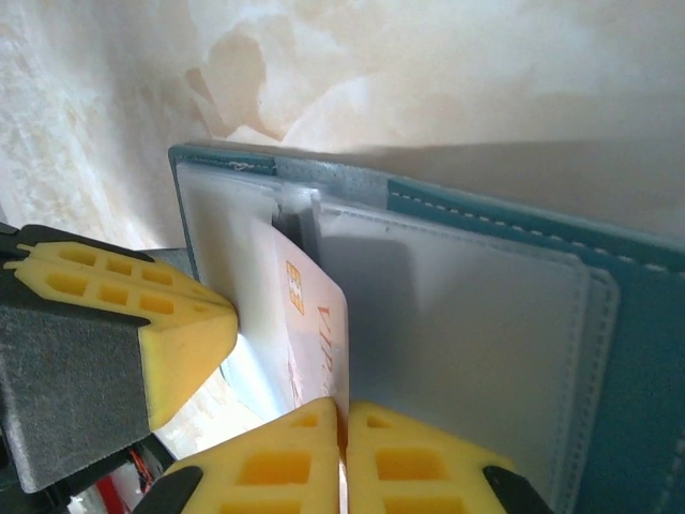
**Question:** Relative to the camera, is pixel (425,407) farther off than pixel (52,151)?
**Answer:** No

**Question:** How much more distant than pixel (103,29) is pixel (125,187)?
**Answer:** Approx. 0.042 m

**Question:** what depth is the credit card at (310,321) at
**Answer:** Approx. 0.101 m

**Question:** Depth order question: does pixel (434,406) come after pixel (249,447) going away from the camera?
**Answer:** Yes

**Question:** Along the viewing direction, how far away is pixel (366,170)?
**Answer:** Approx. 0.093 m

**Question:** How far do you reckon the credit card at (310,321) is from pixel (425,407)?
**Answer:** Approx. 0.034 m

